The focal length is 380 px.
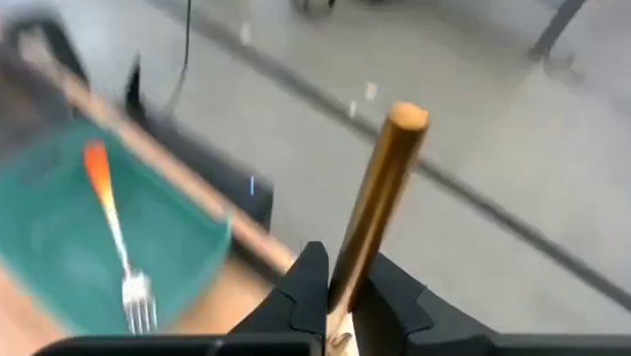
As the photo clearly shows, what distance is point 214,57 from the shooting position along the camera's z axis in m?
1.809

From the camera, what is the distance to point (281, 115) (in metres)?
1.660

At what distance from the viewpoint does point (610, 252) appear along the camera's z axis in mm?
1532

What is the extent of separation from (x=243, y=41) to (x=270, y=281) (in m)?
1.750

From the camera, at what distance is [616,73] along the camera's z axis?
2288 millimetres

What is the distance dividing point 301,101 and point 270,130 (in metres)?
0.234

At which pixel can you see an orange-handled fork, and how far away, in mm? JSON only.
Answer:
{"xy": [112, 231], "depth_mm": 374}

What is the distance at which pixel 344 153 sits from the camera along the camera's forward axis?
159.5 cm

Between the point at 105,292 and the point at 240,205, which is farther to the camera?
the point at 240,205

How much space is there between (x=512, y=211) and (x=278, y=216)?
973mm

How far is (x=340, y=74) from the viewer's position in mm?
1877

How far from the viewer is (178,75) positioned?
67.09 inches

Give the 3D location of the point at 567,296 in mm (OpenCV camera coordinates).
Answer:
(931, 436, 1383)

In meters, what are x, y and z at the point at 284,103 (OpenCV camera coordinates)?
(-0.143, -0.334, 1.704)

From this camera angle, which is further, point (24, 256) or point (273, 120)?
point (273, 120)

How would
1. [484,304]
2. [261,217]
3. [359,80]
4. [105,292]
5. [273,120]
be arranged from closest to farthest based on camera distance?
[105,292], [261,217], [484,304], [273,120], [359,80]

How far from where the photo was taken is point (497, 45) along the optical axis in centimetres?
225.0

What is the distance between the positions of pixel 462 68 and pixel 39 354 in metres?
2.274
